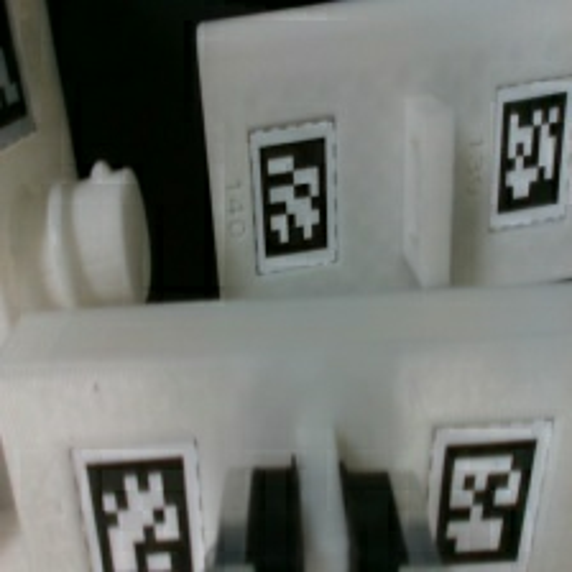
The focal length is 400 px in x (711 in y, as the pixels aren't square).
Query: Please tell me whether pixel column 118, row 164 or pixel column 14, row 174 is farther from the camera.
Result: pixel column 118, row 164
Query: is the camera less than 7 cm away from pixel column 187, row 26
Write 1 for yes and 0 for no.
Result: 0
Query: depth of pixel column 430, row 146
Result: 10.7 cm
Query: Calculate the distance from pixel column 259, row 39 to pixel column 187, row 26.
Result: 2.4 cm
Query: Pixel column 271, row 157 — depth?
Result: 12.1 cm
